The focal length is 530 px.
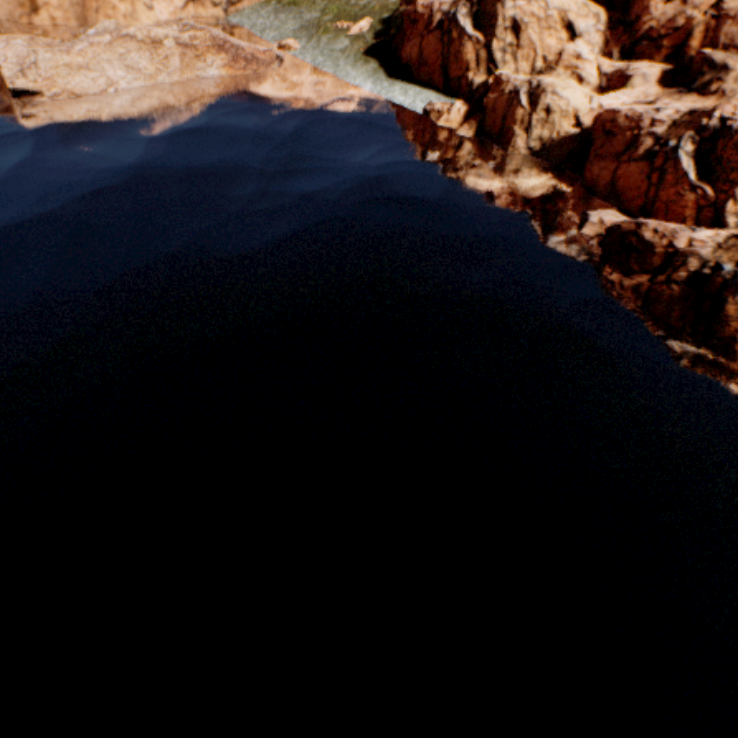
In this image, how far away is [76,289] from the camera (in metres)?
12.3

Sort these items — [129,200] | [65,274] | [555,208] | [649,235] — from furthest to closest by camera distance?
1. [555,208]
2. [129,200]
3. [649,235]
4. [65,274]

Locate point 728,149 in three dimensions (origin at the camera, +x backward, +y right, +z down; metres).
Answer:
(-14.91, 9.83, -6.11)

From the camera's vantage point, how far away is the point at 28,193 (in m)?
15.3

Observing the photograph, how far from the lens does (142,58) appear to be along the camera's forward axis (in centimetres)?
2261

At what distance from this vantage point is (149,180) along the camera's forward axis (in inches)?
648

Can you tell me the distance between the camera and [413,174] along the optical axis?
18.1 metres

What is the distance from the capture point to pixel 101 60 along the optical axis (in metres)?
21.6

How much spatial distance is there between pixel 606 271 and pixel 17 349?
14.5 m

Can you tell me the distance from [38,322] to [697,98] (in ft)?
68.5

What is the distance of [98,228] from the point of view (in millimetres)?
14273

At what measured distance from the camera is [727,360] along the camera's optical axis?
1241 cm

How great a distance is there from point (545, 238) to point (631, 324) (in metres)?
3.92

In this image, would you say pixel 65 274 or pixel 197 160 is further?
pixel 197 160

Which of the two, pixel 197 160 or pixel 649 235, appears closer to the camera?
pixel 649 235

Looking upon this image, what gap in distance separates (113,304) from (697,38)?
21830 millimetres

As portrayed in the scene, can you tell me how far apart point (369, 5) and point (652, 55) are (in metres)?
17.0

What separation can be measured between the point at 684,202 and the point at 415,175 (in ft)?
26.4

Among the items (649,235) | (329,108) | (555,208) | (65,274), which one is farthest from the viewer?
(329,108)

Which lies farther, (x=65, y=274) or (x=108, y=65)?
(x=108, y=65)

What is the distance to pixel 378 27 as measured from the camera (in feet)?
90.7

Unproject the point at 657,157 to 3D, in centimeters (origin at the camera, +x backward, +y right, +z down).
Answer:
(-1588, 847, -632)

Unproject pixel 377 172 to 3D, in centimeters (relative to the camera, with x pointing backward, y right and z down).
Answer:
(-1800, 24, -689)
